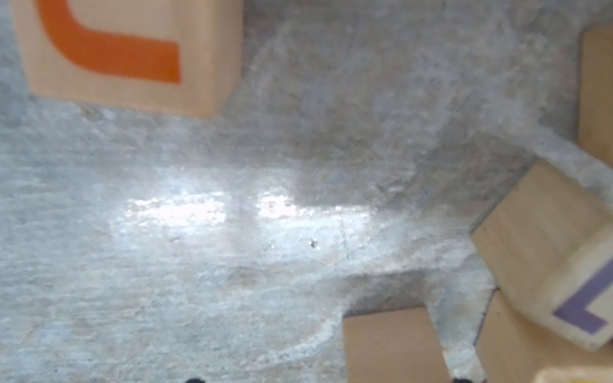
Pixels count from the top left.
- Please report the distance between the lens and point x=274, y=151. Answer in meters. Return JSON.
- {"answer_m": 0.097}
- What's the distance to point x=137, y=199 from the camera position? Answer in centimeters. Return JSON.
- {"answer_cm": 10.4}
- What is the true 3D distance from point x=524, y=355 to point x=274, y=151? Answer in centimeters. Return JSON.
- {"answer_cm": 9.1}
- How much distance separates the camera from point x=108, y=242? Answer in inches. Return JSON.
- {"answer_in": 4.4}
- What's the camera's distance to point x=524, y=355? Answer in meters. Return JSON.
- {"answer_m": 0.099}
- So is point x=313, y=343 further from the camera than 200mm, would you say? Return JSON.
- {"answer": false}
